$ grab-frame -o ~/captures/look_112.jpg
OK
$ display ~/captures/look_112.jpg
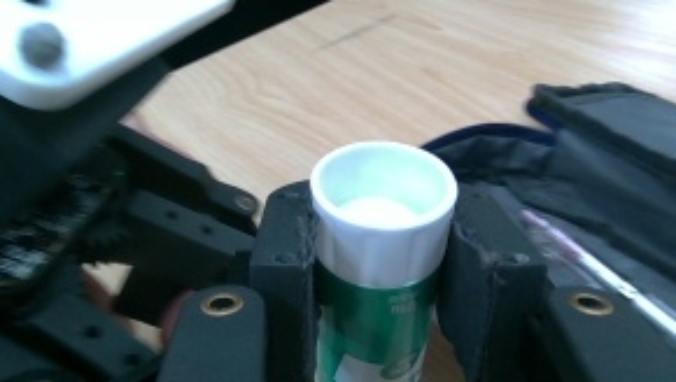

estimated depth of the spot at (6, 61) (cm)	5.2
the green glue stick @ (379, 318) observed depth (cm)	10.8
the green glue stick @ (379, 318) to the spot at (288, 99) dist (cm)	29.4
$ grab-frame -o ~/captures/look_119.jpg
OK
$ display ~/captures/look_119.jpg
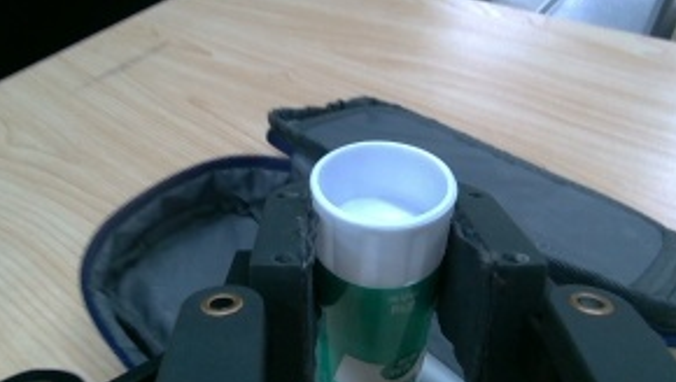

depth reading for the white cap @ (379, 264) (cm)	8.4
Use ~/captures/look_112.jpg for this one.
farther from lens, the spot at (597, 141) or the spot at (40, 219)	spot at (597, 141)
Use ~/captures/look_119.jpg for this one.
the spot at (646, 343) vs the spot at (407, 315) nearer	spot at (646, 343)
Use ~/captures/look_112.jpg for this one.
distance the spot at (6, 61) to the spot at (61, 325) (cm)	4.6
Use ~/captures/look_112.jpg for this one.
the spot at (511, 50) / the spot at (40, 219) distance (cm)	37.3
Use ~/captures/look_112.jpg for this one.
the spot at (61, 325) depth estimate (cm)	8.0
